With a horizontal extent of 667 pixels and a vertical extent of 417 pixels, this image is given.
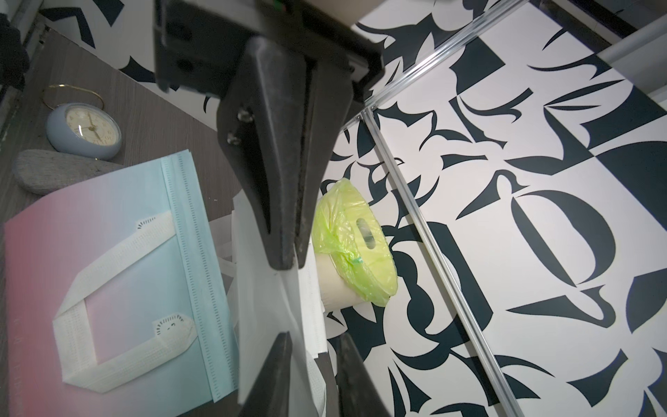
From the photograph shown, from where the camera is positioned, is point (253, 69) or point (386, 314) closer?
point (253, 69)

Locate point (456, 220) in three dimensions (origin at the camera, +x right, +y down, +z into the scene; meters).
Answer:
(0.378, 0.026, 0.647)

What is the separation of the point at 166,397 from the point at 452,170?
2.472 feet

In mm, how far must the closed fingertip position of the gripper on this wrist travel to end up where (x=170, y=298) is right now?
185

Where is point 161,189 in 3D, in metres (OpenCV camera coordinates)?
(-0.169, -0.021, 0.248)

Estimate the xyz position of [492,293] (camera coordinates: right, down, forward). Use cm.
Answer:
(42.1, 18.9, 57.0)

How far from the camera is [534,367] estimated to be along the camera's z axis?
502 millimetres

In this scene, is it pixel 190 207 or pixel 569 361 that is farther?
pixel 569 361

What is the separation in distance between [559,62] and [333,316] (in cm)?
91.2

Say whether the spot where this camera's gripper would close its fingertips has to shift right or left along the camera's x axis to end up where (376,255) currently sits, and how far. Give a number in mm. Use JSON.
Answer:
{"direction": "right", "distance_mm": 152}

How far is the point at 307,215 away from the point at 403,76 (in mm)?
884

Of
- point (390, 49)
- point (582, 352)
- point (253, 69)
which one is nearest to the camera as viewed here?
point (253, 69)

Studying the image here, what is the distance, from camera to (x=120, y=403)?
0.190 metres

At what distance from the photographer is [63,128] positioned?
344mm

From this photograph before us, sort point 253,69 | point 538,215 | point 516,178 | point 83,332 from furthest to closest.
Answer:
1. point 516,178
2. point 538,215
3. point 83,332
4. point 253,69

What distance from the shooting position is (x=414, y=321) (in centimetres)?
65.1

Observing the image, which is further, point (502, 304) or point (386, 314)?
point (386, 314)

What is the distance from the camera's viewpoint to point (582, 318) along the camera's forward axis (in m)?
0.480

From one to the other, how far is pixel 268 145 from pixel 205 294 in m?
0.185

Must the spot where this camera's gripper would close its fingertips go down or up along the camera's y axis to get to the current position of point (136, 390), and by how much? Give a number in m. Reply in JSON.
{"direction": "down", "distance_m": 0.089}

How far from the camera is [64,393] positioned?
19.0cm

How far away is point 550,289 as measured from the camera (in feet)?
1.693

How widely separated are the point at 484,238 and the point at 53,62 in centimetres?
97.2

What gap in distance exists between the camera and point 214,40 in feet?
0.261

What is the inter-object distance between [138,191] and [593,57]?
968 mm

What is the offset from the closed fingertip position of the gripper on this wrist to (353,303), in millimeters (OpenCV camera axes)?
(66, 130, 391)

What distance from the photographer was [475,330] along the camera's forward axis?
1.842ft
